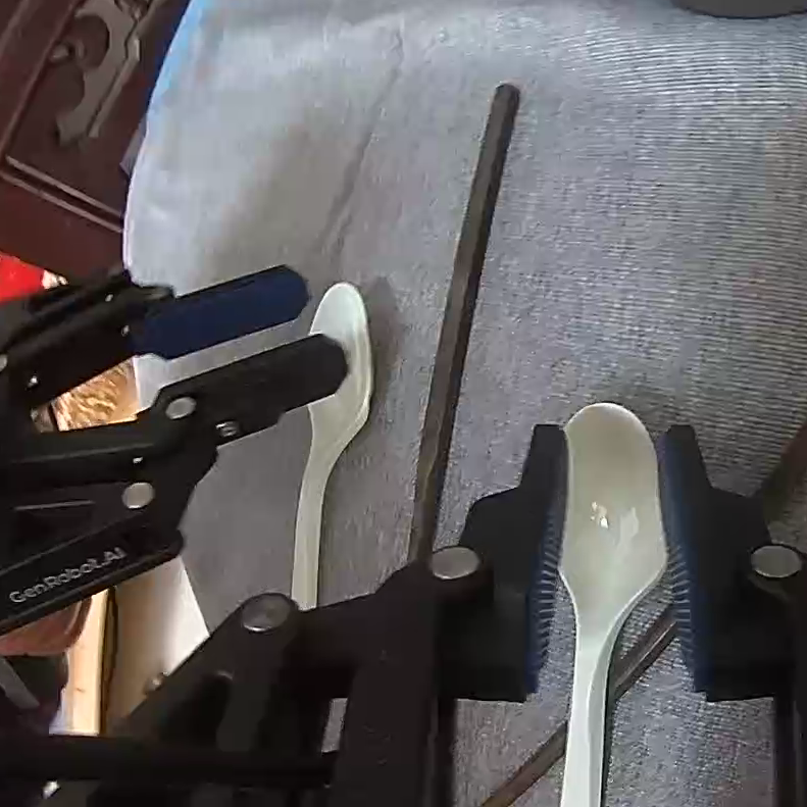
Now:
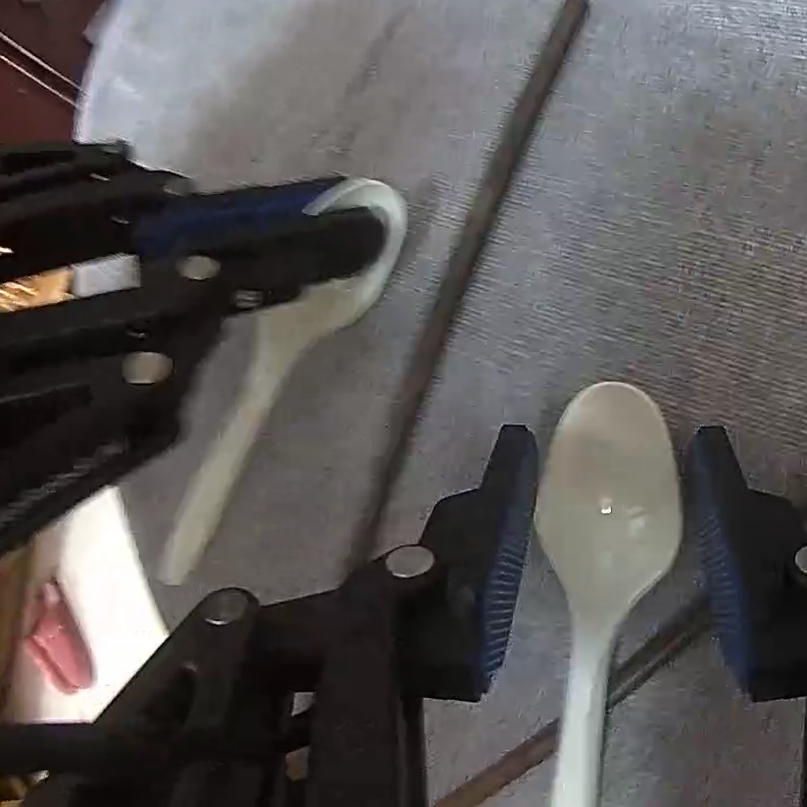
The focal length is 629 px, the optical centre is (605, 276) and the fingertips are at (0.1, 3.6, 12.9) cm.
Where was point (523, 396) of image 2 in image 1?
[497, 454]
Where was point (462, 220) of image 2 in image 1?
[442, 307]
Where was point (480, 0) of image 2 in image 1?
[431, 103]
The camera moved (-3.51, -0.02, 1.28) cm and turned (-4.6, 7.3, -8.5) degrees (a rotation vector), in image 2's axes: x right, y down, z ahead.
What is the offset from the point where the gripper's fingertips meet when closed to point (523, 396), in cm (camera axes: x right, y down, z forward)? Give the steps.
In image 1: (497, 454)
Lens distortion: small
Without the rotation = (497, 454) rotated by (4.6, -7.3, 8.5) degrees = (393, 382)
Parallax in x = 393 - 523 = -130 px
Pixels from centre = 393 - 605 = -212 px
Depth = (focal length * move right - pixels from centre * move ahead) / parallax = (629 * (-3.51) - (-212) * 1.28) / (-130) = (-2207.79 - (-271.36)) / (-130) = -1936.43 / (-130) = 14.9 cm
Right of the camera = (x - centre x) * depth / focal length = (523 - 605) * 14.9 / 629 = -1.9 cm
Down from the camera = (y - centre y) * depth / focal length = (396 - 276) * 14.9 / 629 = 2.8 cm
Offset = (right, down, depth) - fingertips = (-1.9, 2.8, 14.9) - (0.1, 3.6, 12.9) = (-2.0, -0.8, 2.0) cm
Would the fingertips close on that exact spot? no
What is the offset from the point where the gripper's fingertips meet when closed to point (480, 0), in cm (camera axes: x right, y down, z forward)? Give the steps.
In image 1: (431, 103)
Lens distortion: noticeable, but triangulation still works here
Without the rotation = (431, 103) rotated by (4.6, -7.3, 8.5) degrees = (369, 7)
Parallax in x = 369 - 480 = -111 px
Pixels from centre = 369 - 605 = -236 px
Depth = (focal length * move right - pixels from centre * move ahead) / parallax = (629 * (-3.51) - (-236) * 1.28) / (-111) = (-2207.79 - (-302.08)) / (-111) = -1905.71 / (-111) = 17.2 cm
Right of the camera: about -3.7 cm
Down from the camera: about -8.2 cm
Offset = (right, down, depth) - fingertips = (-3.7, -8.2, 17.2) - (0.1, 3.6, 12.9) = (-3.8, -11.8, 4.3) cm
Would the fingertips close on that exact spot? no
